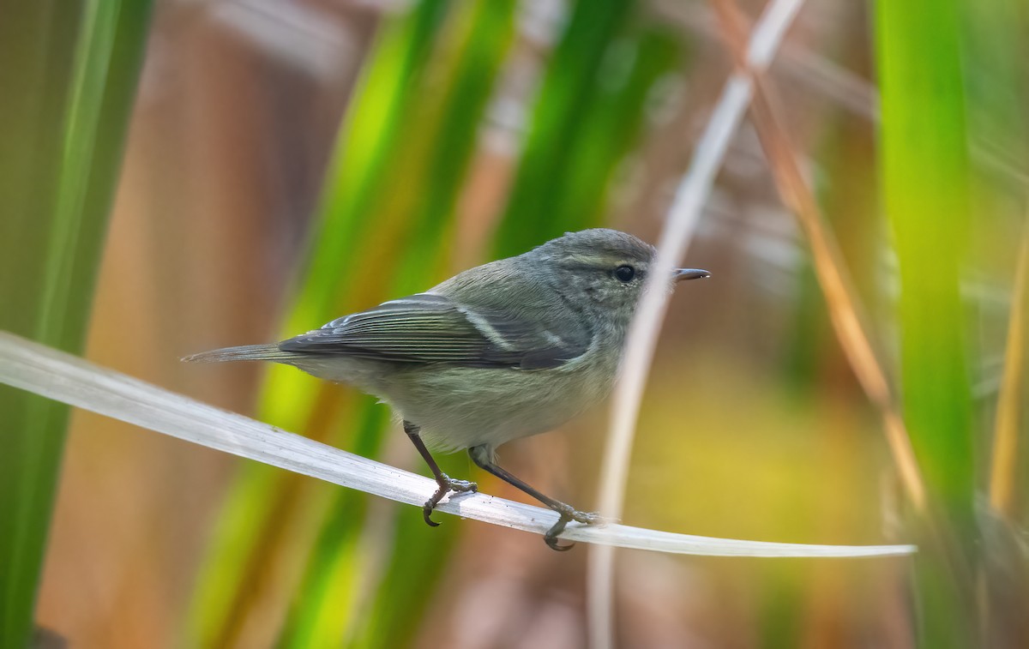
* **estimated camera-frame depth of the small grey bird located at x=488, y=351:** 25 centimetres
